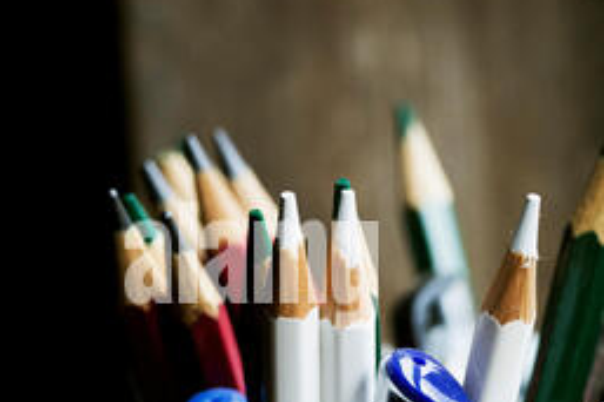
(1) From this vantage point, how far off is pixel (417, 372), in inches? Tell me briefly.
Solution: 7.6 inches, roughly.
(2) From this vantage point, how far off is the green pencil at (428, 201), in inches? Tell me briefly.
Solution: 10.0 inches, roughly.
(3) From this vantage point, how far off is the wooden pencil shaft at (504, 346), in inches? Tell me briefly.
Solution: 7.8 inches, roughly.
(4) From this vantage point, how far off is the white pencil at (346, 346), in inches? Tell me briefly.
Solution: 8.0 inches, roughly.
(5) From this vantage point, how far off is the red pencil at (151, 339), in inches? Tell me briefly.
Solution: 8.5 inches, roughly.
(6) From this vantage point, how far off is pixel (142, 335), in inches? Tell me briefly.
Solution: 8.4 inches, roughly.
